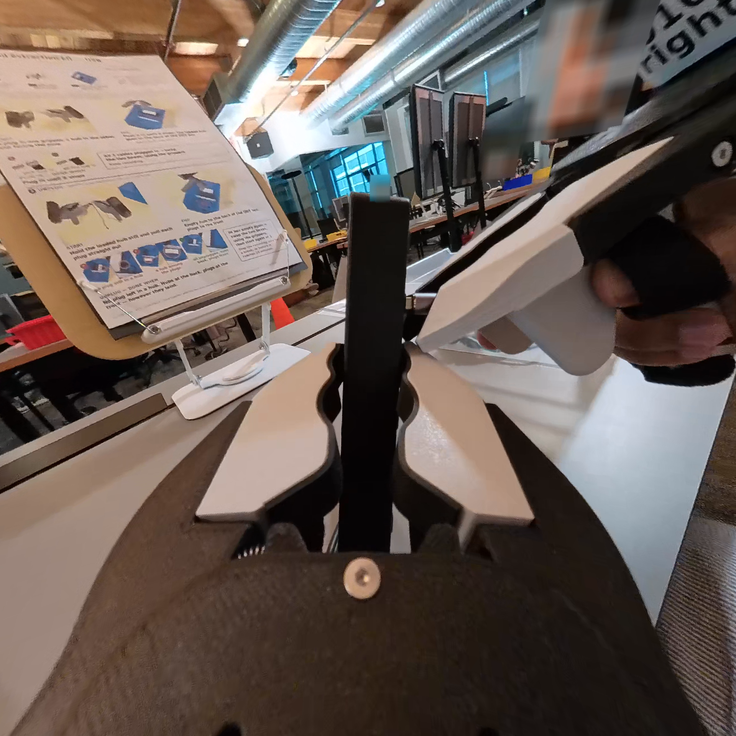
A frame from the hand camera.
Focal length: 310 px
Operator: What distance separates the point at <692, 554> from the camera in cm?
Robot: 20.6
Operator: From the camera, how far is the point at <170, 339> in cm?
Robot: 40.0
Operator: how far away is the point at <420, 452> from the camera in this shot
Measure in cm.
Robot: 7.7
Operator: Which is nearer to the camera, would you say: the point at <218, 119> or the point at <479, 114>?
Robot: point at <479, 114>
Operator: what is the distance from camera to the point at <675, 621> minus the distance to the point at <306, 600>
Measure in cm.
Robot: 13.8
